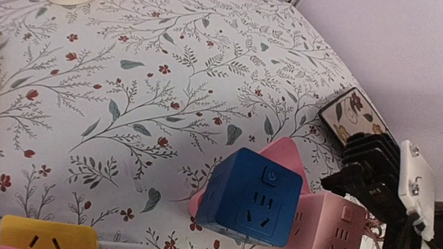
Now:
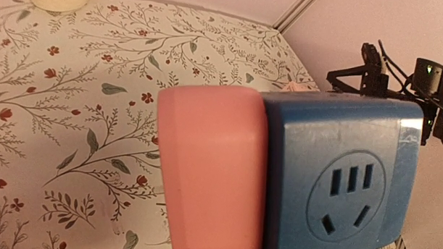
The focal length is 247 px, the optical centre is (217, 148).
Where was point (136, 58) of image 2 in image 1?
[151, 36]
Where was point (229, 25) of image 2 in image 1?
[240, 1]
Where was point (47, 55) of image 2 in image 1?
[67, 42]
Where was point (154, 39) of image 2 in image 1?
[167, 19]
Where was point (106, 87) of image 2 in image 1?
[125, 63]
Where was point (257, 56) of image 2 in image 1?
[271, 27]
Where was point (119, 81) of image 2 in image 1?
[137, 57]
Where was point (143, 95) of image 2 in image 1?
[160, 67]
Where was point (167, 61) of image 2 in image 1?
[181, 37]
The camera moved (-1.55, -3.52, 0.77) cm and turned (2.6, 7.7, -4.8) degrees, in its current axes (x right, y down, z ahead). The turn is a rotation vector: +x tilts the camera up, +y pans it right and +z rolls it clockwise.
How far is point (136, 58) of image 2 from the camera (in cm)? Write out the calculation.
In image 1: (151, 36)
Lens distortion: too large to triangulate
Estimated depth ~ 31.6 cm
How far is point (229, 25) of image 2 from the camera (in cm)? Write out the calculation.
In image 1: (240, 1)
Lens distortion: too large to triangulate
Estimated depth ~ 50.9 cm
